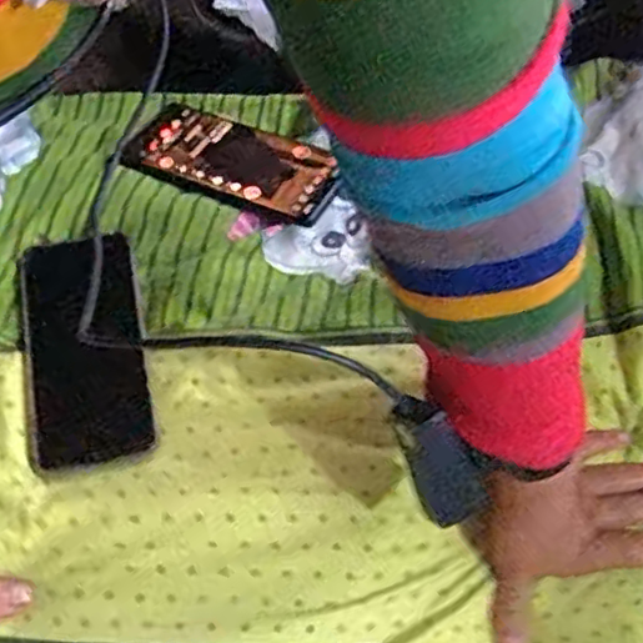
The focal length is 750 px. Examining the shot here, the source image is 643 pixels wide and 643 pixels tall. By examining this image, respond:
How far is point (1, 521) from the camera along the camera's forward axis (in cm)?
43.1

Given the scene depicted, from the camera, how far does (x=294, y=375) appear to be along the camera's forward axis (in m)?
0.475

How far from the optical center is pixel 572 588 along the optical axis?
1.551ft

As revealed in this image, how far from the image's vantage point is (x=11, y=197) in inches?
21.26

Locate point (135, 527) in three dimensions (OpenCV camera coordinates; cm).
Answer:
(-10.7, 11.8, 43.3)

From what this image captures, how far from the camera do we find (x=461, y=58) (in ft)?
0.809

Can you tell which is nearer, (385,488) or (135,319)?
(385,488)

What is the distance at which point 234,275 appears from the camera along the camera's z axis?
1.658 feet

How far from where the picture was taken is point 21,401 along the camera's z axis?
47.3 centimetres

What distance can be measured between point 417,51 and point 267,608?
310mm

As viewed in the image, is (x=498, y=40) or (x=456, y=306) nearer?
(x=498, y=40)

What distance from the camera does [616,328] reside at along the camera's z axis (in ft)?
1.657

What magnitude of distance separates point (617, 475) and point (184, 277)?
0.321 meters

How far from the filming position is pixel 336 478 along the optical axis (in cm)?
45.5

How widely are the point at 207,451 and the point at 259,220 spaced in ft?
0.548

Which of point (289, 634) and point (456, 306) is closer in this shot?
point (456, 306)

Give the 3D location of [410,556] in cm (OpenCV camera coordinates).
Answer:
(5.2, 13.9, 44.5)

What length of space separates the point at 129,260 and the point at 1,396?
0.390 ft

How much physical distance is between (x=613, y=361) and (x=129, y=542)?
1.085 feet

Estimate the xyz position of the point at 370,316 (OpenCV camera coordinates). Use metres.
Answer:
(0.031, -0.003, 0.484)

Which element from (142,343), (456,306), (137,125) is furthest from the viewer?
(137,125)

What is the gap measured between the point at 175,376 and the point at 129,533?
0.335 feet

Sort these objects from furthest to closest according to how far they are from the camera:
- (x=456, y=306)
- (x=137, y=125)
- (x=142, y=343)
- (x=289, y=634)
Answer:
(x=137, y=125)
(x=142, y=343)
(x=289, y=634)
(x=456, y=306)
